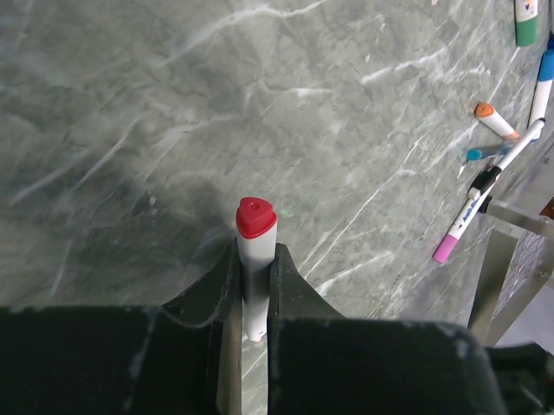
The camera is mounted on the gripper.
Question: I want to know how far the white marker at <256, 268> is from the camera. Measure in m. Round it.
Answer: 0.12

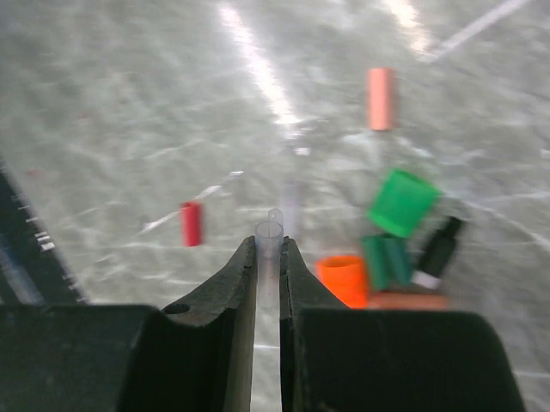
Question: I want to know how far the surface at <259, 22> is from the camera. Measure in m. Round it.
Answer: 0.19

